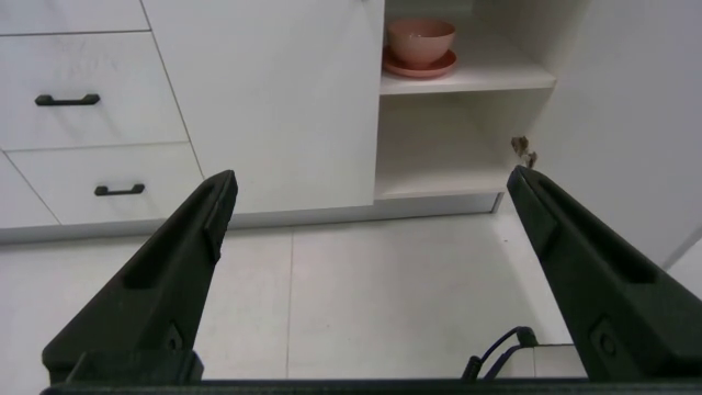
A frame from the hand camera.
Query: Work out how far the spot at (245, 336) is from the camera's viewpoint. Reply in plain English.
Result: It's 75 cm away.
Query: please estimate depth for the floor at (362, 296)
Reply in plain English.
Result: Roughly 81 cm from the viewpoint.
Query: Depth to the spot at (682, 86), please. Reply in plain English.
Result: About 52 cm from the camera.
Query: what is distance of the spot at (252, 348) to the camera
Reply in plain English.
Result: Estimated at 73 cm.
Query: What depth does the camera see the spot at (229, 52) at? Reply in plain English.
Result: The spot at (229, 52) sits about 62 cm away.
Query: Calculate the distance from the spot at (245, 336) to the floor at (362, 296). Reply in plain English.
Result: Roughly 26 cm in a straight line.
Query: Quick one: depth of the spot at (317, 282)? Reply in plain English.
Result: The spot at (317, 282) sits about 84 cm away.
